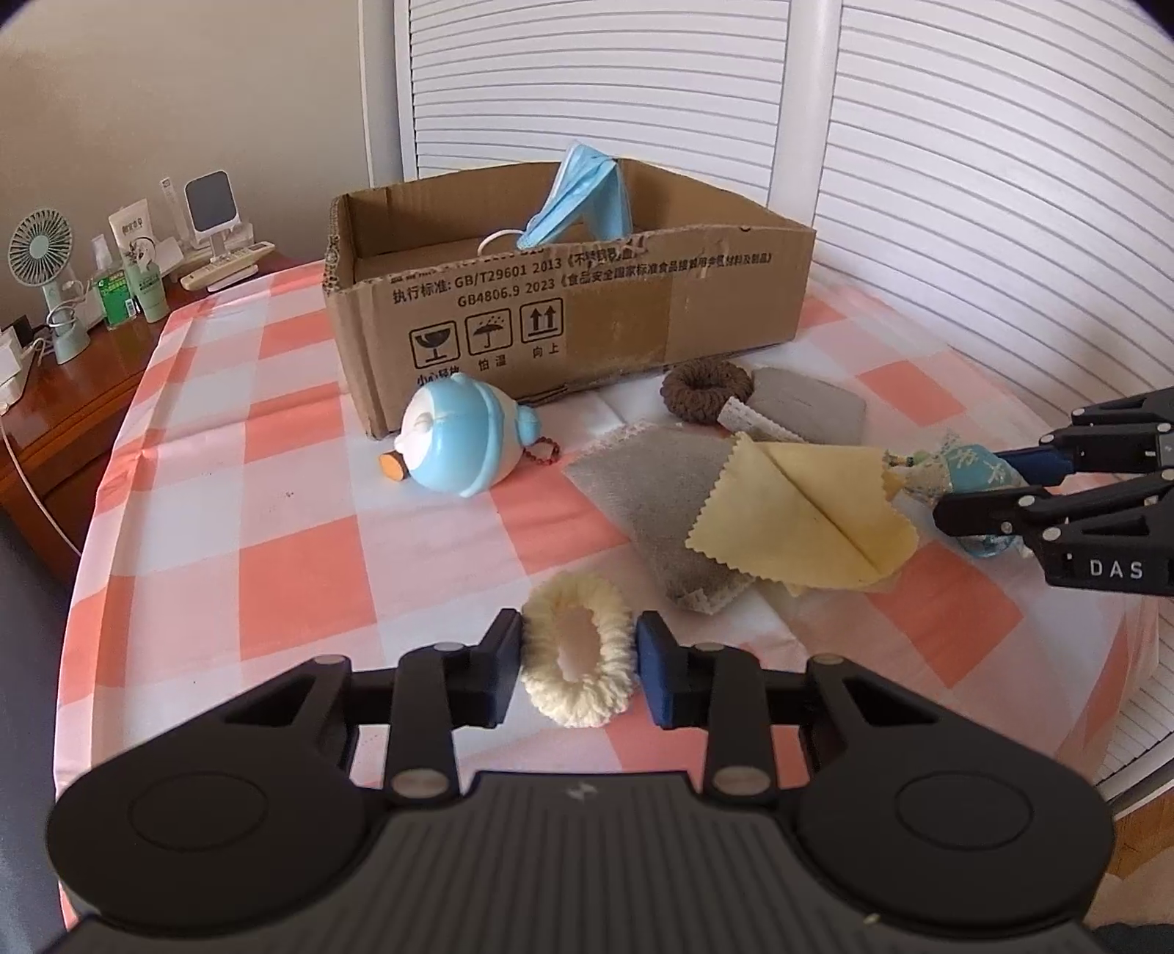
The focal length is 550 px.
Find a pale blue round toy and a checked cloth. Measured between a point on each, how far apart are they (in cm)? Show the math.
Pale blue round toy: pixel (458, 441), depth ≈ 19.3 cm
Checked cloth: pixel (279, 558), depth ≈ 19.5 cm
Offset across the image ≈ 8.9 cm
Depth offset = 19.5 - 19.3 = 0.2 cm
Straight-line distance = sqrt(offset across the image^2 + depth offset^2) = sqrt(8.9^2 + 0.2^2) = 8.9 cm
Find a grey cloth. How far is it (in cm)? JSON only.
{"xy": [652, 483], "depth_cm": 20.3}
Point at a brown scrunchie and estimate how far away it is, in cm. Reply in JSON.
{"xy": [706, 391], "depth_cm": 25.2}
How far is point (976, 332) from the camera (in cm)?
39.9
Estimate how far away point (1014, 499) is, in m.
0.16
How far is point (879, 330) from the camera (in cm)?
33.9
